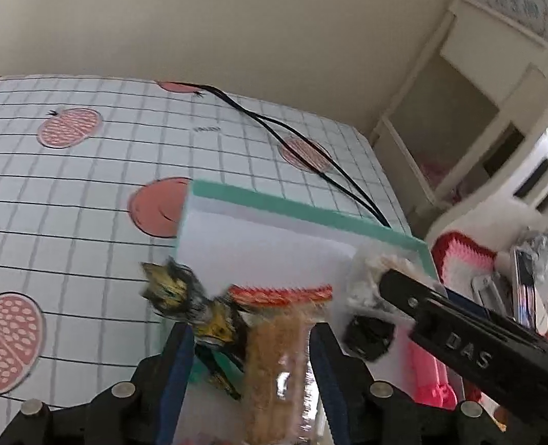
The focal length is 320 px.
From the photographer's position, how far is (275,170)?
31.6 cm

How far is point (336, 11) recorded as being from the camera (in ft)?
1.252

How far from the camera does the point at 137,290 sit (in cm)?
18.8

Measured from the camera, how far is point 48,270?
169 mm

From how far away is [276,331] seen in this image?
137mm

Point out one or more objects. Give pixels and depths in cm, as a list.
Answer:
- brown snack packet (277, 380): 13.0 cm

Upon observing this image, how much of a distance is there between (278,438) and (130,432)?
9.0cm

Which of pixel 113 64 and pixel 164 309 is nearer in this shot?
pixel 164 309

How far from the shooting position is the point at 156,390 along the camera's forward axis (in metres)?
0.071

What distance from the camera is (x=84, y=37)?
0.339 m

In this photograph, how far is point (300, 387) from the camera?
133mm

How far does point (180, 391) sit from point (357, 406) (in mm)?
50

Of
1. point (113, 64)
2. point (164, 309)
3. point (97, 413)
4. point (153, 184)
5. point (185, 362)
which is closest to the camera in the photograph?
point (97, 413)

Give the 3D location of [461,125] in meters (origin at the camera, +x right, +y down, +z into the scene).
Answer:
(0.377, -0.201, 0.531)

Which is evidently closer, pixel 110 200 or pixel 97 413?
pixel 97 413

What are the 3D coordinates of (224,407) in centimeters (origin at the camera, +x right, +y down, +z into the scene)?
(-2.7, 10.7, 15.9)

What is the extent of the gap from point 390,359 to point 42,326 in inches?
9.92

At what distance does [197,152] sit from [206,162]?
0.016 metres
